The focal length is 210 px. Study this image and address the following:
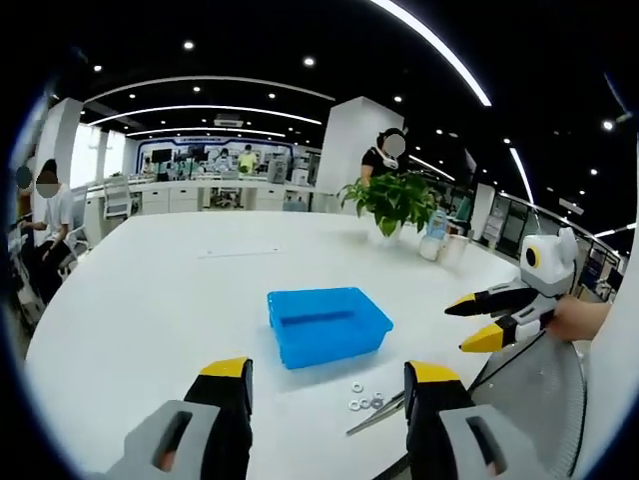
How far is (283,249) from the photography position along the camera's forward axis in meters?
0.630

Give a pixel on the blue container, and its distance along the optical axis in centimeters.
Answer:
(328,324), 35.0 centimeters

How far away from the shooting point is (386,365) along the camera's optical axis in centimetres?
28.1

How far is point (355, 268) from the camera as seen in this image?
597 millimetres

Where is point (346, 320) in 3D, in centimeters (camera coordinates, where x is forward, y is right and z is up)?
(36.9, 2.7, -11.1)

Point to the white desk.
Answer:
(151, 290)

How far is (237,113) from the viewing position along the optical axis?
3904mm

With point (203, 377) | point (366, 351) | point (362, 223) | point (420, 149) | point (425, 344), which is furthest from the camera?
point (420, 149)

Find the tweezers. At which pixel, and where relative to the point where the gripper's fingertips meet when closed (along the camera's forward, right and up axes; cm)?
(378,414), offset (8.5, 5.3, -12.9)

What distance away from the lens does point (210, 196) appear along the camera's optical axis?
3883 mm

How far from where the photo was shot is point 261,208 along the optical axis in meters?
2.594

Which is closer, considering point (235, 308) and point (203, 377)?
point (203, 377)

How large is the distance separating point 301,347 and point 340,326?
0.433 ft

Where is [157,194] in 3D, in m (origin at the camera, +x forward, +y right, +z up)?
(1.732, -2.025, 0.749)

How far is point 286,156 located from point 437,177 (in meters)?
3.828

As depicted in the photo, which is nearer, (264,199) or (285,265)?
(285,265)

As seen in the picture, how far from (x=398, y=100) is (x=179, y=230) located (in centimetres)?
356.9

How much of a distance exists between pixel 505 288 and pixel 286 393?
0.311 metres

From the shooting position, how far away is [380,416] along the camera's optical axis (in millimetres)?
198

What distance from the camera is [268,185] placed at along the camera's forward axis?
2.532 m
